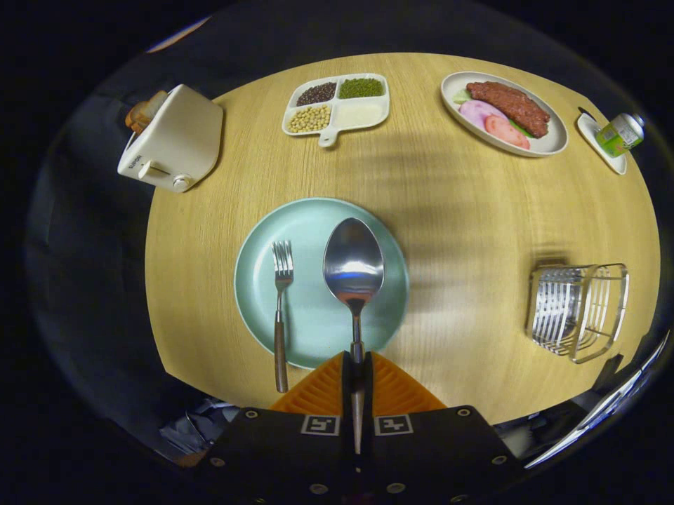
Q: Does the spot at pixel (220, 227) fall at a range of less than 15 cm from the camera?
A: No
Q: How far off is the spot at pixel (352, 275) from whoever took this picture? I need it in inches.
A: About 6.0 in
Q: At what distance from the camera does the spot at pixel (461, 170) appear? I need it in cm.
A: About 22.6 cm
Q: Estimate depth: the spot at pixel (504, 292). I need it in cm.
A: About 19.7 cm
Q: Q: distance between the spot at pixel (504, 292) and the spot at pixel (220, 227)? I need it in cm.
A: About 38.9 cm
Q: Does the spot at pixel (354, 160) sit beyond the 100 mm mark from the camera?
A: Yes
